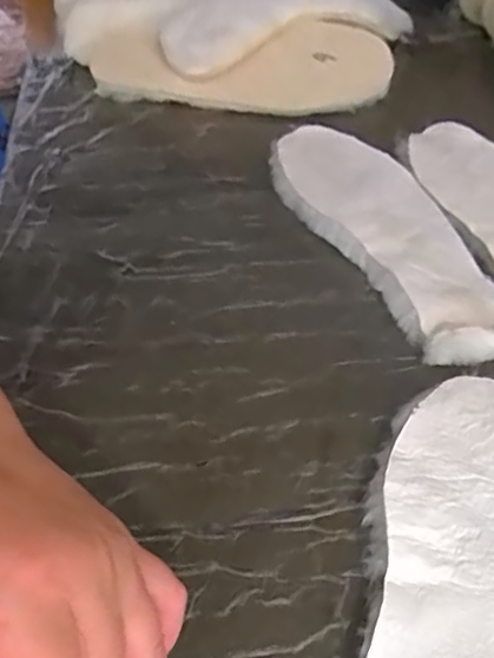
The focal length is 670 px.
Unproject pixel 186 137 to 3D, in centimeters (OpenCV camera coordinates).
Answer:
(-5.1, -16.8, 62.1)

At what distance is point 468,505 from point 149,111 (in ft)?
1.559

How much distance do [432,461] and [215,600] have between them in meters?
0.132

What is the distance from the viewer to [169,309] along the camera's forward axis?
1.494ft

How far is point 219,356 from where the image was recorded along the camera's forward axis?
0.427m

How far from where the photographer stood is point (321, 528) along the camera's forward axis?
0.338 meters

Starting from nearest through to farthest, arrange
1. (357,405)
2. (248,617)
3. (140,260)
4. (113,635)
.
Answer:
(113,635) < (248,617) < (357,405) < (140,260)

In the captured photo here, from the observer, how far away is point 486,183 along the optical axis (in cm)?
52.4

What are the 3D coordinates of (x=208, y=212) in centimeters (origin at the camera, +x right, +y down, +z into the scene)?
(-2.9, -8.9, 54.3)

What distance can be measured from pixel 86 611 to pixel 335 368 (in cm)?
24.3

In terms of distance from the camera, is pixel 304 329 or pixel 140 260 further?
pixel 140 260

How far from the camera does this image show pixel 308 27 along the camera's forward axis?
64.9 cm

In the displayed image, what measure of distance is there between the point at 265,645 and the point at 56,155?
443mm

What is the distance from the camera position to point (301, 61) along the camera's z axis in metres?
0.661

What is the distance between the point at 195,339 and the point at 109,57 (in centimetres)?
35.4

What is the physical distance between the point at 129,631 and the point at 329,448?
17.2 centimetres

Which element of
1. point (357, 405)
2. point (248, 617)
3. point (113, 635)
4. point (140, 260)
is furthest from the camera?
point (140, 260)

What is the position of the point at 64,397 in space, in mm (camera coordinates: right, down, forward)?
(-106, 42, 404)

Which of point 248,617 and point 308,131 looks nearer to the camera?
point 248,617

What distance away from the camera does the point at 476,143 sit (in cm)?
56.4

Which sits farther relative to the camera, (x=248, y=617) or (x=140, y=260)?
(x=140, y=260)

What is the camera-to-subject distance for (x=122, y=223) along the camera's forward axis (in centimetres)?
53.2

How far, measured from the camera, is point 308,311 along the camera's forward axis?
456 mm
